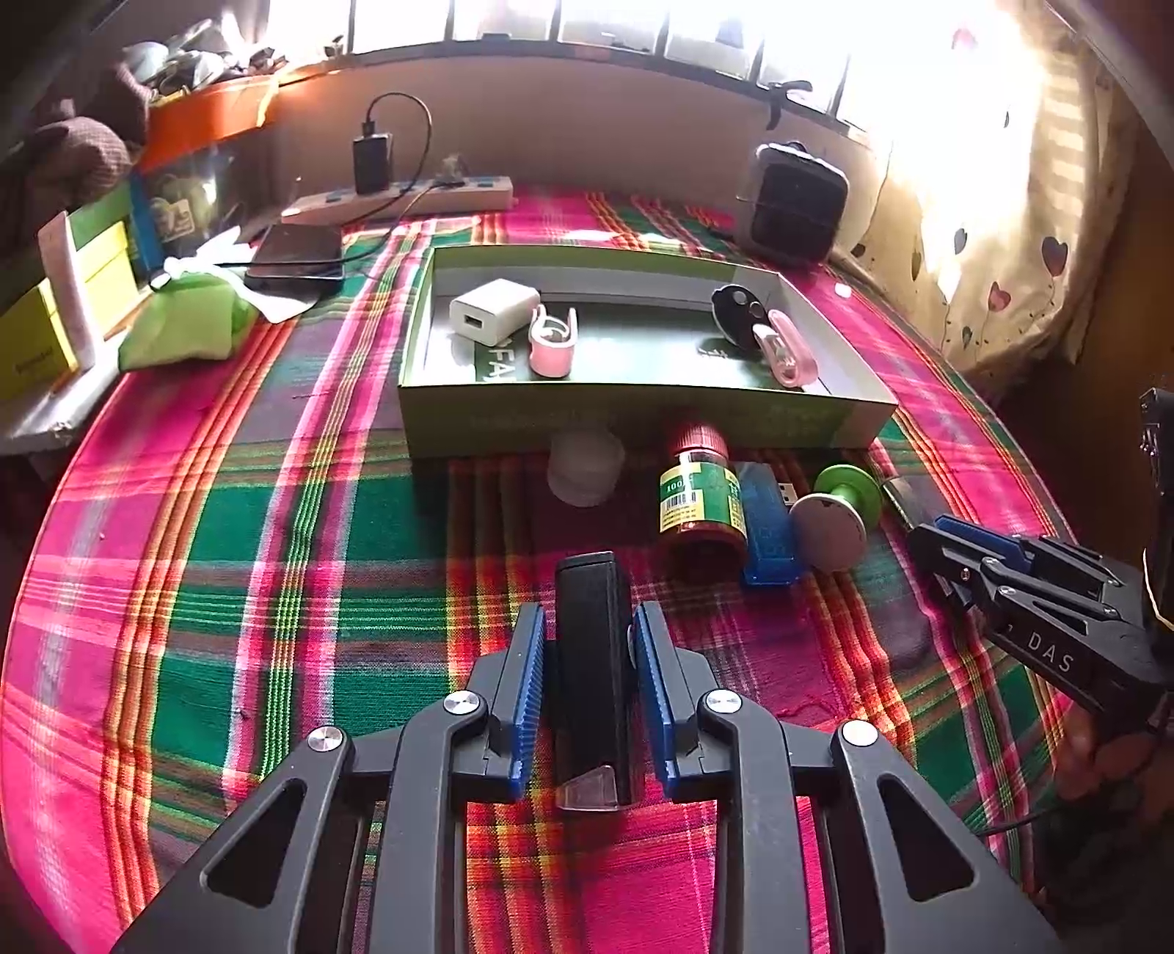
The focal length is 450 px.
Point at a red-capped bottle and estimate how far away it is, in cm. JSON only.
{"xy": [703, 525], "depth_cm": 13.2}
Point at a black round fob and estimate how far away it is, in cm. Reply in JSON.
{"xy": [739, 310], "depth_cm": 25.2}
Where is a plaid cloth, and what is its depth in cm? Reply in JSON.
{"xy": [246, 571], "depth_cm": 12.9}
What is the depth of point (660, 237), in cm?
37.9
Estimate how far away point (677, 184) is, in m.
0.511
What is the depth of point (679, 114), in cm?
43.2
